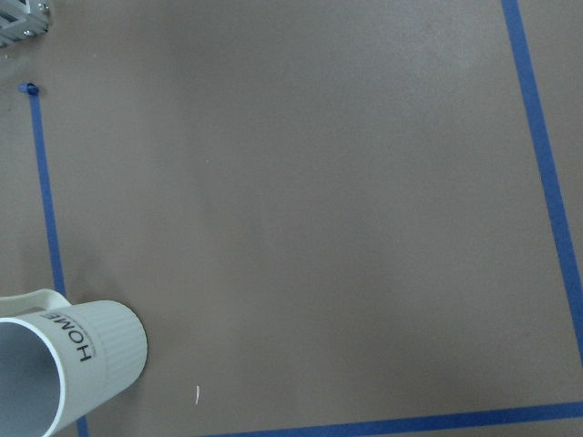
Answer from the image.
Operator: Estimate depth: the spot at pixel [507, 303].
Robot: ~11.3 inches
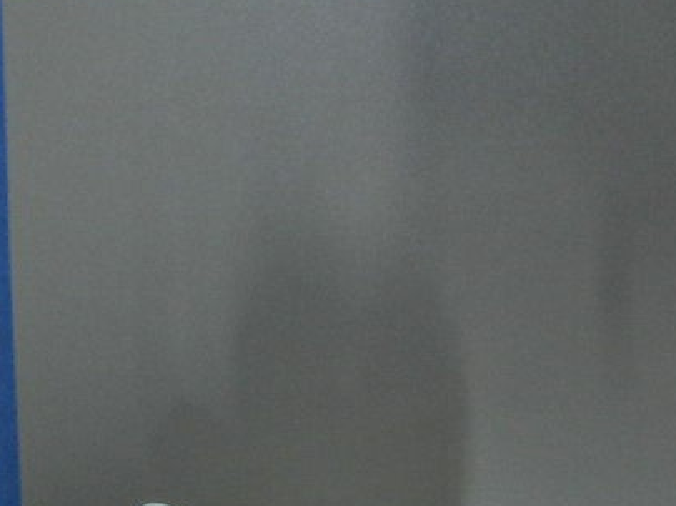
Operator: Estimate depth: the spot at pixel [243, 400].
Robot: ~9.6 inches
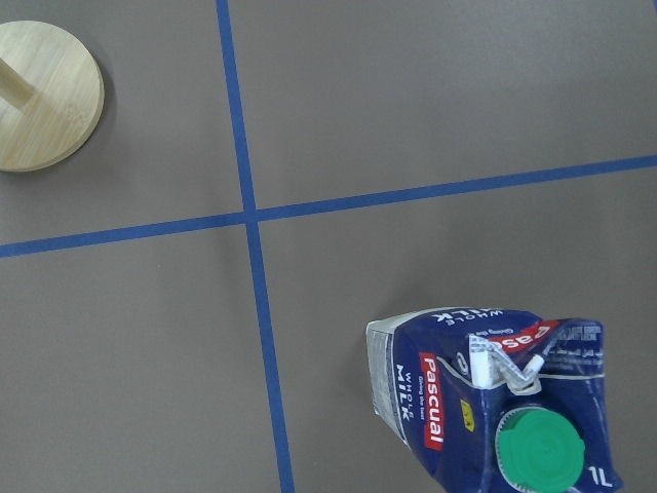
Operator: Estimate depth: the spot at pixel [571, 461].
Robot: ~7.2 inches
